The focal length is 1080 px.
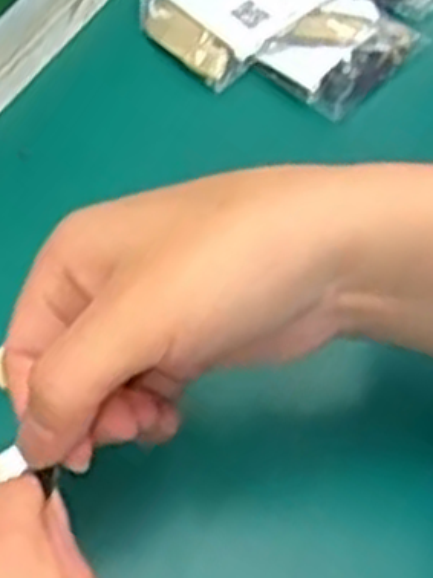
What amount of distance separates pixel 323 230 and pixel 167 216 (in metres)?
0.045

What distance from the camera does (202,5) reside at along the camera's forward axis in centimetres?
52.2

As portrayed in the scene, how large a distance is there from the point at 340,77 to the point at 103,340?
9.85 inches

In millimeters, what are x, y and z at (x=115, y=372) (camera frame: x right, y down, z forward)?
(-29, 23, 310)

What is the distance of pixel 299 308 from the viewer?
1.070 feet

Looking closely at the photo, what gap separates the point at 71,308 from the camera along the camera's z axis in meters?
0.338

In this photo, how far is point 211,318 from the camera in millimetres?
308

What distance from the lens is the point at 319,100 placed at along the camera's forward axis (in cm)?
51.1

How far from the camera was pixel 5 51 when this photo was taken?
1.635ft

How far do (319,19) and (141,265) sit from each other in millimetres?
262

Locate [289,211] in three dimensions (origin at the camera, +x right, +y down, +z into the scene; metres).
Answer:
(0.021, -0.022, 0.312)

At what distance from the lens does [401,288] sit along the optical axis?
0.334 m

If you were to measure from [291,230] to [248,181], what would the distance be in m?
0.021

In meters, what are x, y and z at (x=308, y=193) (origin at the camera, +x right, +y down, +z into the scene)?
(0.026, -0.028, 0.317)

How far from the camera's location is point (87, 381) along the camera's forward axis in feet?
1.018

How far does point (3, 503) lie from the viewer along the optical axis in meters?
0.284
